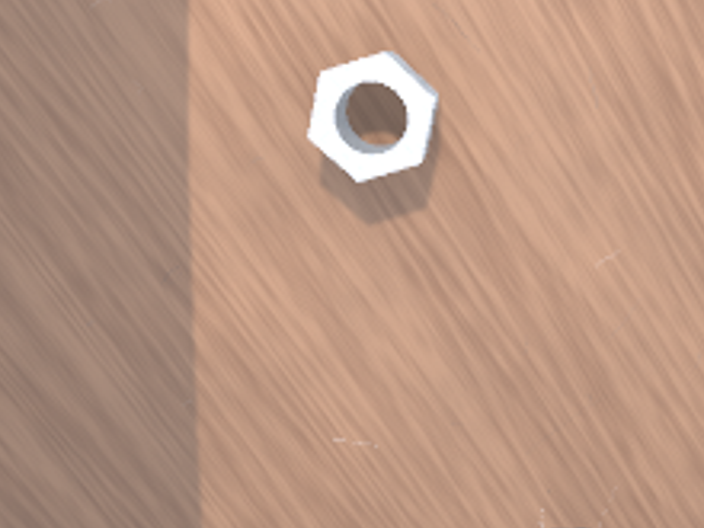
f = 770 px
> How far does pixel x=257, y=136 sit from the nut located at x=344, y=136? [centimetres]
About 3.7 cm.
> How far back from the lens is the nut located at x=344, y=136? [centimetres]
Maybe 26.4 cm.
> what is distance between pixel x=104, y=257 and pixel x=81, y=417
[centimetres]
6.6 cm or so.
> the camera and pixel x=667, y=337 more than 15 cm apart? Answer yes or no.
Yes.
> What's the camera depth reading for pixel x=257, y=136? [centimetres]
Looks like 28.6 cm.
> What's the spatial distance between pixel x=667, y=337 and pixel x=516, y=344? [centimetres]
Straight line: 5.7 cm.
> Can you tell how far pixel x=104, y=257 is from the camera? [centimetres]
It's roughly 31.0 cm from the lens.
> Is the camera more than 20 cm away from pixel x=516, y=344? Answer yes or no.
Yes.
